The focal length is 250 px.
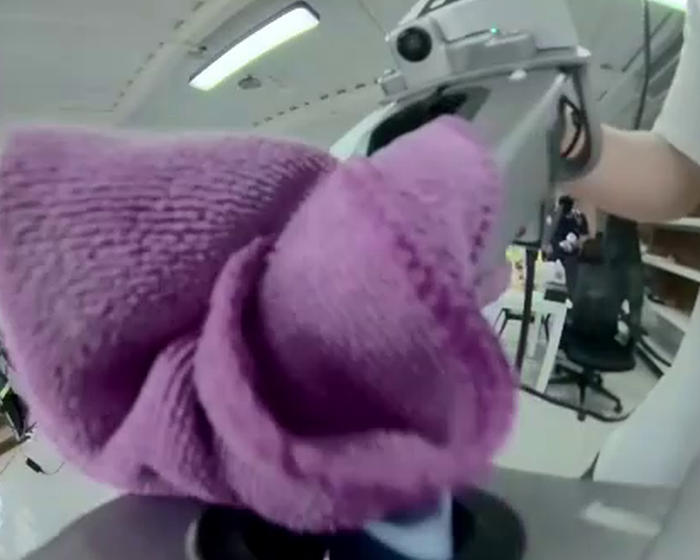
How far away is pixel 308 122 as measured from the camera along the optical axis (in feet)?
10.98

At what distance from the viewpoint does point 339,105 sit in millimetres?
3003

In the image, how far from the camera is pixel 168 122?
2.65 m

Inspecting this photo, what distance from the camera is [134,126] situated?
94.32 inches

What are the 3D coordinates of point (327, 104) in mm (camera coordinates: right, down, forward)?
(-274, -2262, 3000)

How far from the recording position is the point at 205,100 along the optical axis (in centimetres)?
246.5

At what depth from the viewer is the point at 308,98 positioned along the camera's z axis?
289.5cm

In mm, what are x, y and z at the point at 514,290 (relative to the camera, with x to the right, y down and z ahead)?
(1305, 51, 1840)

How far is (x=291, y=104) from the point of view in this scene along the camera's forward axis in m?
2.96

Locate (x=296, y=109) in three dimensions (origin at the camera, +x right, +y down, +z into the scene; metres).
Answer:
(-0.681, -2.287, 3.101)

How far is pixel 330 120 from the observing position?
10.889 feet

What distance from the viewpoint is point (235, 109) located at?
2825 millimetres
